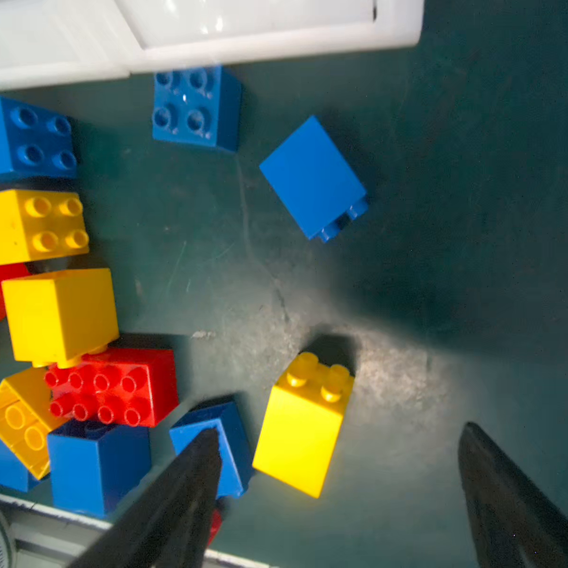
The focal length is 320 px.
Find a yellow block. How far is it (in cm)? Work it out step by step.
Position in the image: (309, 395)
Endpoints: (266, 411), (338, 433)
Size in the image = √((338 - 266)² + (433 - 411)²) = 75 px
Actual size ≈ 3.2 cm
Distance = focal length · actual size / size in the image = 320 · 3.2 / 75 = 13.7 cm
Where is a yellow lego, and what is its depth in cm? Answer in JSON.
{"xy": [19, 226], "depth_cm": 15.1}
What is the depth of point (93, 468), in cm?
16.0
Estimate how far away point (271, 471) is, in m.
0.143
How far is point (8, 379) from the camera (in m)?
0.176
